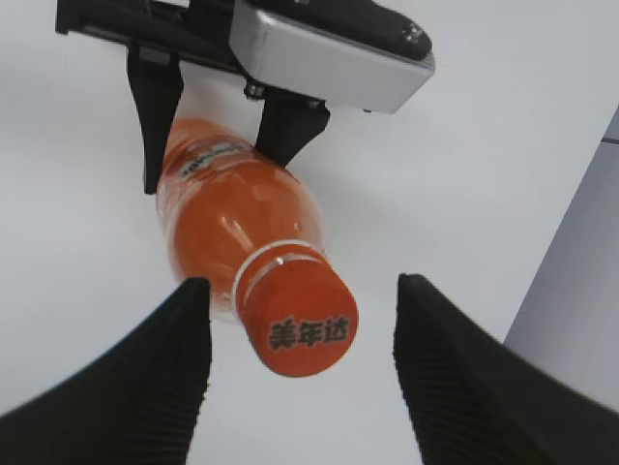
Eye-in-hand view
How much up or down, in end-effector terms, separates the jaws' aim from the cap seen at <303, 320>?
Down: 0.1 cm
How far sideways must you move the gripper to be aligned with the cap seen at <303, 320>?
Left: 0.1 cm
